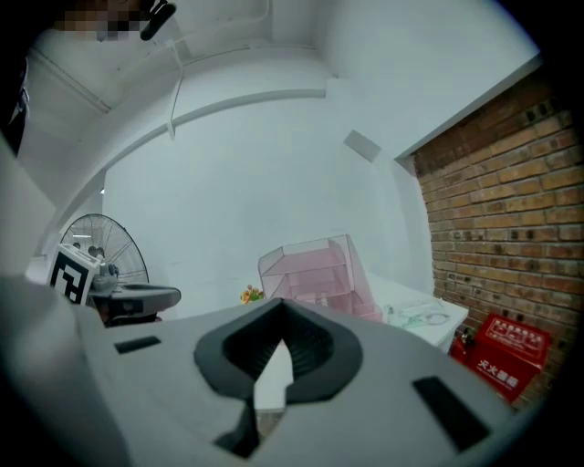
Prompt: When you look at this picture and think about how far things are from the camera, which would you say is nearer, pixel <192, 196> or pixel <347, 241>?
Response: pixel <347, 241>

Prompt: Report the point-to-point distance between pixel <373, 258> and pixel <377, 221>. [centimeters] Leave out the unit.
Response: 23.5

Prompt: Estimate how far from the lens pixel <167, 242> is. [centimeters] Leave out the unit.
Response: 75.3

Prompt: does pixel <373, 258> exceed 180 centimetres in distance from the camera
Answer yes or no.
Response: no

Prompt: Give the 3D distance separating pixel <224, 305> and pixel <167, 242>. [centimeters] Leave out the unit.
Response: 56.5

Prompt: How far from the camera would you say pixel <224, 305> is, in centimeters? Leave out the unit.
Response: 75.7

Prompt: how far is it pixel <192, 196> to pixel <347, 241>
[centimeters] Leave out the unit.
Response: 92.4

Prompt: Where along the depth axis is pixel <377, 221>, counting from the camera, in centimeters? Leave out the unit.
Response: 77.3

